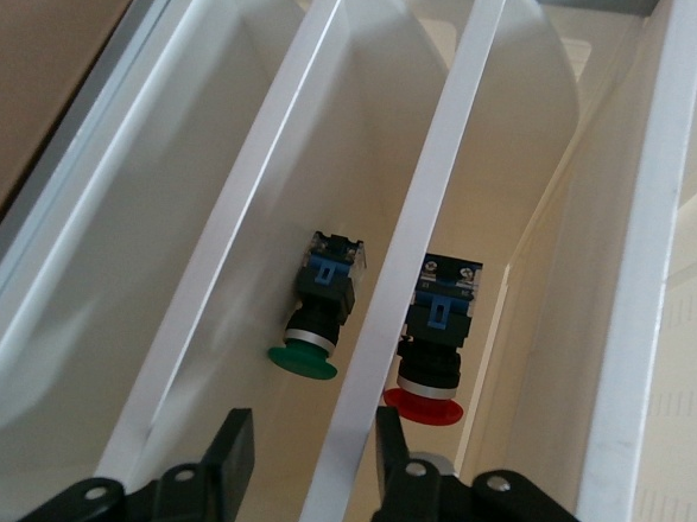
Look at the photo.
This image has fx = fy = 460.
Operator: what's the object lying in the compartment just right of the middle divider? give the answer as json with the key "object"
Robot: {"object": "red push button switch"}
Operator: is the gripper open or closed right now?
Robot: it's open
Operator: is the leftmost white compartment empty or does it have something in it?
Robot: it looks empty
Operator: How much distance separates the camera from the green-capped twin located at [318, 313] in inches?
Robot: The green-capped twin located at [318, 313] sits about 9.8 inches away.
Operator: Tell me the distance from the camera to pixel [466, 307]. Measure in inches.
Robot: 8.1 inches, roughly.
Operator: How far off is pixel [227, 382] from whoever took this picture in inches?
Robot: Maybe 7.9 inches.
Operator: Depth estimate for pixel [172, 363], please. Measure in inches.
Robot: 5.9 inches or so.
